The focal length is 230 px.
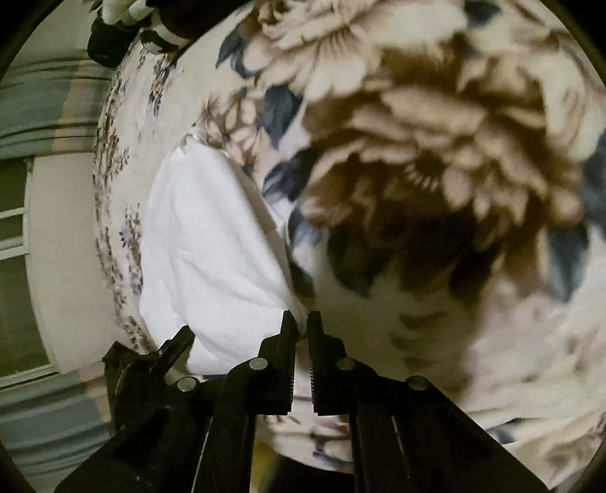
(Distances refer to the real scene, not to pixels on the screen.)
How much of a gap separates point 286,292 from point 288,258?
2.2 centimetres

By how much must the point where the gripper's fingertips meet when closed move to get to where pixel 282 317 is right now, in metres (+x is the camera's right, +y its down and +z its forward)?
(-0.011, -0.003, 0.001)

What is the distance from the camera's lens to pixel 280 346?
3.83 inches

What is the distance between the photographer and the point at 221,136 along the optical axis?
0.567 feet

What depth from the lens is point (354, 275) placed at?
0.118m

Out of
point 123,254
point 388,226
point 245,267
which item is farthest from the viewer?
point 123,254

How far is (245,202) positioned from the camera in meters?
0.137

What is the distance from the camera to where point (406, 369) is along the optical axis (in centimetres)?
10.6

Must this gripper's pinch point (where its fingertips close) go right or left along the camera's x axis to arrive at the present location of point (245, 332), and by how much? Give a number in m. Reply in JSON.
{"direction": "left", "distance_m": 0.037}

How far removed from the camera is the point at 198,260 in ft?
0.544

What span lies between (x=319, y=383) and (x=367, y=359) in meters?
0.059

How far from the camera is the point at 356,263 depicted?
0.116 metres

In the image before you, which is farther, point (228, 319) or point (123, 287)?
point (123, 287)

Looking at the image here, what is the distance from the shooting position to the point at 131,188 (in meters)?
0.354

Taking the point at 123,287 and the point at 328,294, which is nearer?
the point at 328,294

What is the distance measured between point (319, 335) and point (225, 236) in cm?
8.8

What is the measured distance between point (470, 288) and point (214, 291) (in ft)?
0.518

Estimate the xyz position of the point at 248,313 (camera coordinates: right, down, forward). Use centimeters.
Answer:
(-3.3, 3.5, 14.3)

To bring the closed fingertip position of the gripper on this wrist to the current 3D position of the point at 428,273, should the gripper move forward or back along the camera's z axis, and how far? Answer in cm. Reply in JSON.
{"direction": "back", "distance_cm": 3.4}

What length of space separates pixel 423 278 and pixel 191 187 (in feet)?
0.562

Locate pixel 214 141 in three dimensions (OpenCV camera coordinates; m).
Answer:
(-0.076, -0.103, 0.178)

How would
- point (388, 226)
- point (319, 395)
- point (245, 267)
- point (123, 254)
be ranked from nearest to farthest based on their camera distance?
point (319, 395)
point (388, 226)
point (245, 267)
point (123, 254)

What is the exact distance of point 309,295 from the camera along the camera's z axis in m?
0.137

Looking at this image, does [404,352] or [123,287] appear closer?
[404,352]

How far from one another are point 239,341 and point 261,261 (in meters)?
0.061

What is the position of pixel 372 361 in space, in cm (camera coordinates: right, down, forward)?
(4.1, 5.8, 11.8)

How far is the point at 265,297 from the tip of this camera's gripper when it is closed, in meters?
0.026
